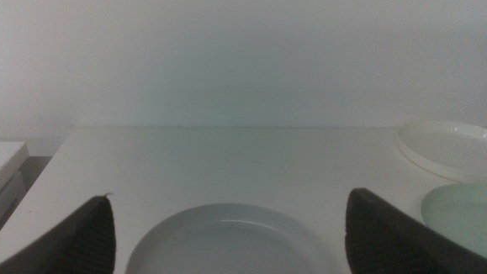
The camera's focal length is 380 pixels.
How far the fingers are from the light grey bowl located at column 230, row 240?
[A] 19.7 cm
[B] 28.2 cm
B
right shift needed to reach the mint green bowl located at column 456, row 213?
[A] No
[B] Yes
B
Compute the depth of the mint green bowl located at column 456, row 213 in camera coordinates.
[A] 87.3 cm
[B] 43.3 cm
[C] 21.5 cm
B
